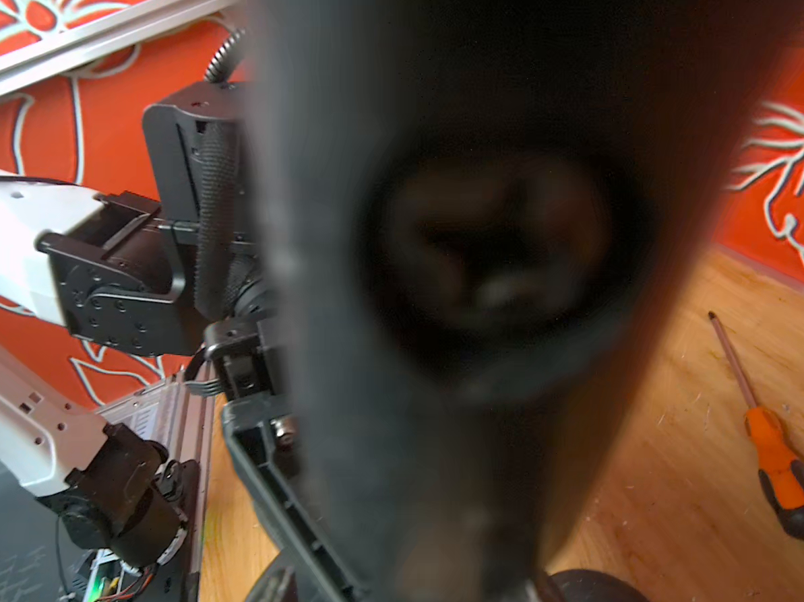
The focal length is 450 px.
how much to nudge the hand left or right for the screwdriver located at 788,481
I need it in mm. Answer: I'd say 289 mm to the right.
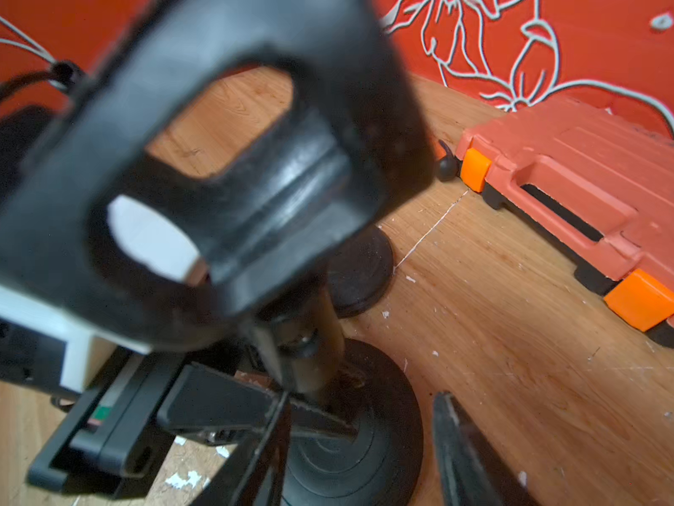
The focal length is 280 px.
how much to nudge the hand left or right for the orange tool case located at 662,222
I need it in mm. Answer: I'd say 250 mm to the right.
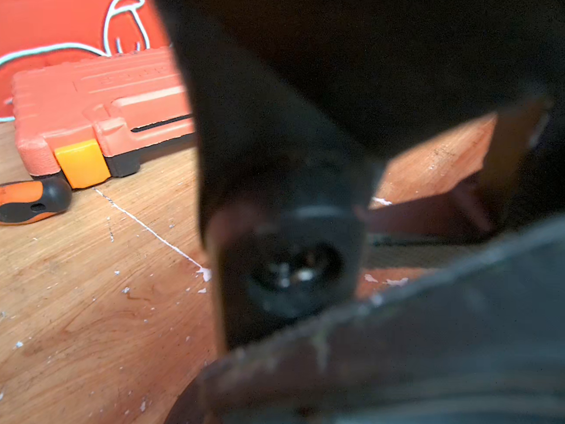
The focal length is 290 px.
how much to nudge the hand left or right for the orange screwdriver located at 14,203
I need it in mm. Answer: I'd say 207 mm to the left.
